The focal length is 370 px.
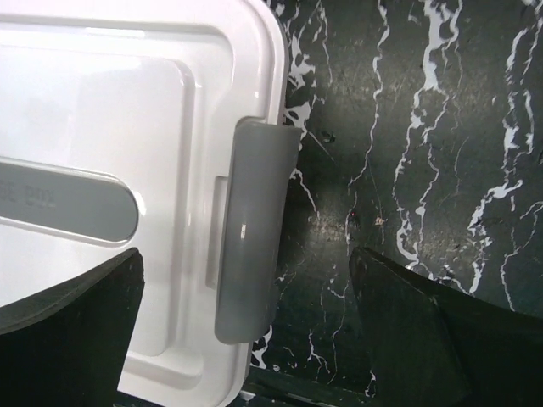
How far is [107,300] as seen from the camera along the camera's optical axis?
0.11 metres

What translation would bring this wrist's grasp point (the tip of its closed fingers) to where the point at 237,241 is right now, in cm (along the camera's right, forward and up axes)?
(-0.6, 1.4, 0.4)

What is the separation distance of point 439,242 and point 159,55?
0.25 m

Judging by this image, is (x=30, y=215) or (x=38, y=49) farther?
(x=30, y=215)

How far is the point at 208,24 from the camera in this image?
0.491ft

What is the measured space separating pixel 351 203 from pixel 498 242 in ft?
0.37

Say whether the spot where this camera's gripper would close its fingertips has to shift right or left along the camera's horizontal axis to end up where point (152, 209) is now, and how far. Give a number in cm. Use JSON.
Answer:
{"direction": "left", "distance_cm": 4.7}

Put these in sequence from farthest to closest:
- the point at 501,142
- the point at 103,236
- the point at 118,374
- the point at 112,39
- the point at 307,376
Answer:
the point at 307,376, the point at 501,142, the point at 103,236, the point at 112,39, the point at 118,374

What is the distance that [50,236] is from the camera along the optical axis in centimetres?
18.8

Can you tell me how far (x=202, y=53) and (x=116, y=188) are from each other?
75 mm

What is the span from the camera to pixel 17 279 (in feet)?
0.65

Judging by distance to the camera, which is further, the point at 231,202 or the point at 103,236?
the point at 103,236

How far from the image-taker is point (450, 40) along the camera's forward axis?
0.27 metres

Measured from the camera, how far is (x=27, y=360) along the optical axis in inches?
2.69

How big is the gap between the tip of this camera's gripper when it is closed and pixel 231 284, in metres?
0.03

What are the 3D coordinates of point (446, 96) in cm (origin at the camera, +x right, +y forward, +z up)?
(12.9, 27.7, 7.9)

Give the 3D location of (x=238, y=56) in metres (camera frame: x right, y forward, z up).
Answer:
(-0.013, 0.150, 0.060)

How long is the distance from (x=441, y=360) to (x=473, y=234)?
0.793 ft

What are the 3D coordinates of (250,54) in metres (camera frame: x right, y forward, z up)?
(-0.009, 0.150, 0.061)

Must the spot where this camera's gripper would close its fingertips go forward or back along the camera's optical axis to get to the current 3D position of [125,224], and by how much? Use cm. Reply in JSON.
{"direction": "forward", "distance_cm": 2.9}

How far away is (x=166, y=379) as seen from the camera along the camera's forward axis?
188 mm

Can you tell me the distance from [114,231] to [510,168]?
10.80 inches

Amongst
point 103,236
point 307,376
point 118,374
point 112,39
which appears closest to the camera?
point 118,374

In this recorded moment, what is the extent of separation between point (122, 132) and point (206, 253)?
0.223 feet

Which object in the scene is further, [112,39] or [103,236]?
[103,236]

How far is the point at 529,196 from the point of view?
0.28 m

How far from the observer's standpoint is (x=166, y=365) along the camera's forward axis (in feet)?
0.61
